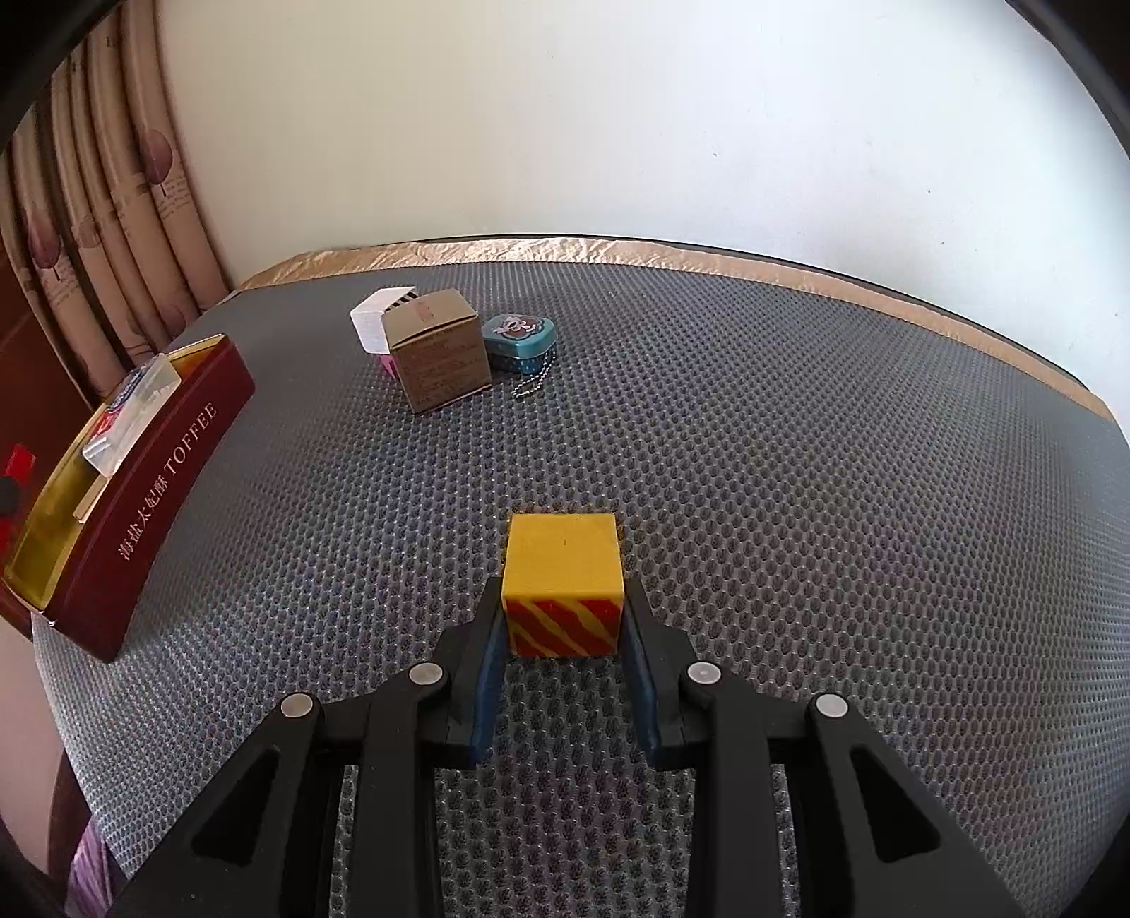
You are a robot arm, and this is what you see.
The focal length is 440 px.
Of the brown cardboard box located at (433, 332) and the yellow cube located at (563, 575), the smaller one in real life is the yellow cube.
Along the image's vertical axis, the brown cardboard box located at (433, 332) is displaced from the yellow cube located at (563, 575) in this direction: up.
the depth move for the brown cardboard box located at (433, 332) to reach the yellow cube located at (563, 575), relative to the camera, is closer
